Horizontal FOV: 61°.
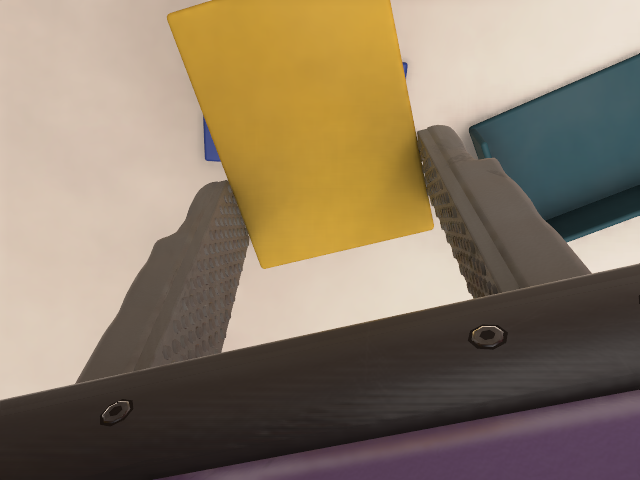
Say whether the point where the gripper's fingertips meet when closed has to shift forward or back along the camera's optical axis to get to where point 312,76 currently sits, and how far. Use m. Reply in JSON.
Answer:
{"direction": "back", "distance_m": 0.020}

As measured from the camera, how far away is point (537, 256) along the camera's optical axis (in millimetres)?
97

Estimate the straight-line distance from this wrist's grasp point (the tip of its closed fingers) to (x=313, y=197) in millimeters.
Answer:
7

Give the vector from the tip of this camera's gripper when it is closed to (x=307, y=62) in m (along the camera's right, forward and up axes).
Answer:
(-0.007, -0.022, 0.035)

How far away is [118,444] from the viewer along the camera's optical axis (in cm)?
6.8

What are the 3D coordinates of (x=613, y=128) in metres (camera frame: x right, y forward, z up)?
(0.136, 0.251, 0.052)

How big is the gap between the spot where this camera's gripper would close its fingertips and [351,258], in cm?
10.9

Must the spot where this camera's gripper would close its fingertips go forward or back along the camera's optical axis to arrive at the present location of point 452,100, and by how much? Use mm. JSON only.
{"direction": "forward", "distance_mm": 64}

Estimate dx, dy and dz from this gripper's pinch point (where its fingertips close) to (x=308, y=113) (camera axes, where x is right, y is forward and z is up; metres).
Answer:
(-0.007, -0.015, 0.022)

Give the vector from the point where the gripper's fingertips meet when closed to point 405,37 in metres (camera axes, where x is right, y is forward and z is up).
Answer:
(0.034, 0.052, 0.070)

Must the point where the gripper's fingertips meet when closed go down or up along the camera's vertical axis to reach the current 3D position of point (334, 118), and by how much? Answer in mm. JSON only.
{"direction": "up", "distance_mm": 20}

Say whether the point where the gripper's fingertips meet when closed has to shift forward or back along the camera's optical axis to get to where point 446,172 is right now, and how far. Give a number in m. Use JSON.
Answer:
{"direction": "back", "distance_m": 0.044}

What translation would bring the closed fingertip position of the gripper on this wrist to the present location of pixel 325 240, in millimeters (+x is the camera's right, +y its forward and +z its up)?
(-1, 7, -18)

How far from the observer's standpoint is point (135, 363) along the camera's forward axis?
0.336ft

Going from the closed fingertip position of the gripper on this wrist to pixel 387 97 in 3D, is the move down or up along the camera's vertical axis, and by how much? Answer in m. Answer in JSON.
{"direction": "up", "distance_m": 0.026}

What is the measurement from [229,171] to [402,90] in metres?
0.06

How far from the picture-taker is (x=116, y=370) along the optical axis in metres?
0.10

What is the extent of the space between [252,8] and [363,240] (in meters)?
0.08

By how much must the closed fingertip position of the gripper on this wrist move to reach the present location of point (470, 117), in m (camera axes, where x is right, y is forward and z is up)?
(0.067, 0.068, 0.039)

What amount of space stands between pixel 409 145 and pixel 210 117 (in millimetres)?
64
